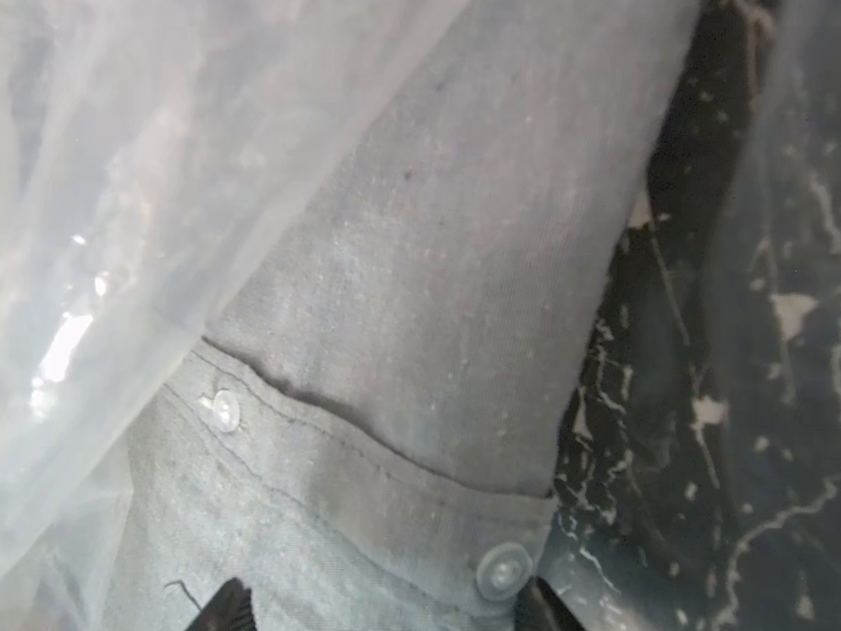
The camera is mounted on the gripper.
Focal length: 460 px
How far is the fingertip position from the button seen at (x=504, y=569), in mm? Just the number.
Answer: 24
